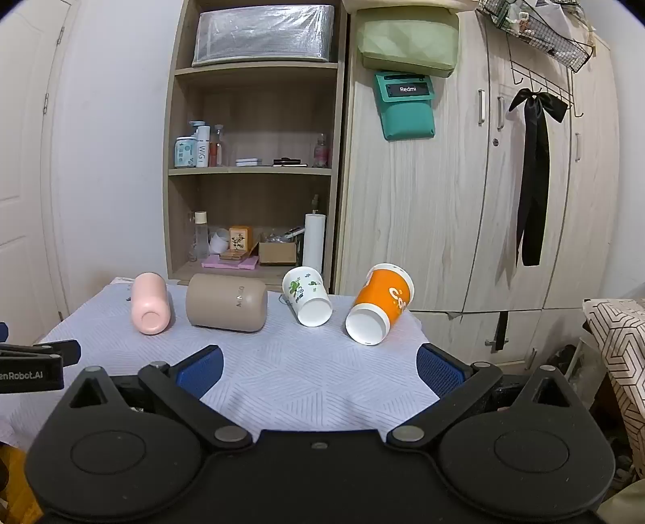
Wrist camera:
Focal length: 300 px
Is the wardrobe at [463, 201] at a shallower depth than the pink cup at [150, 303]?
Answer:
no
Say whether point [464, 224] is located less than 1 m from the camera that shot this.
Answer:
yes
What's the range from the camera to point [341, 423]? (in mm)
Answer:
around 272 mm
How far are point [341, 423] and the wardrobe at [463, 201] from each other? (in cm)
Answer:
around 67.7 cm
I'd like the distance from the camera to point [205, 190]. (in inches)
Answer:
around 39.9 in
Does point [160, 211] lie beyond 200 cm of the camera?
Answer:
no
